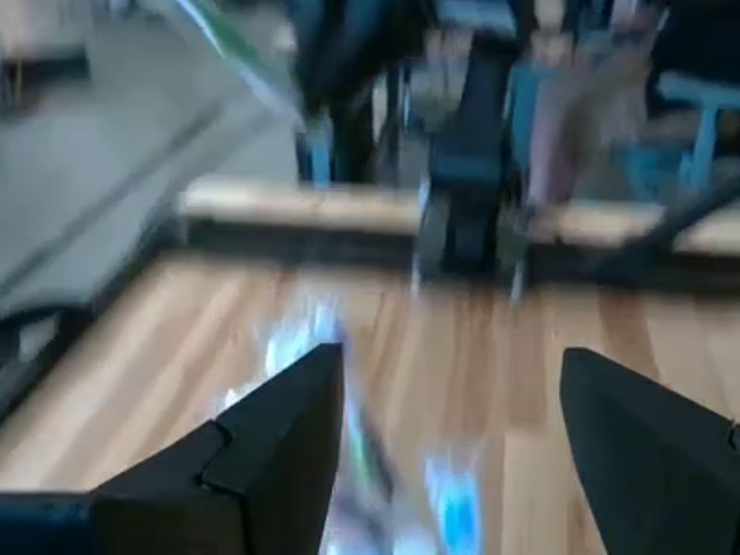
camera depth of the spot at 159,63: 458.0 centimetres
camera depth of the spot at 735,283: 59.6 centimetres
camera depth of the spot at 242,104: 391.4 centimetres
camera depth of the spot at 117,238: 259.4 centimetres
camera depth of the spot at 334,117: 30.6 centimetres
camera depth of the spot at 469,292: 63.8 centimetres
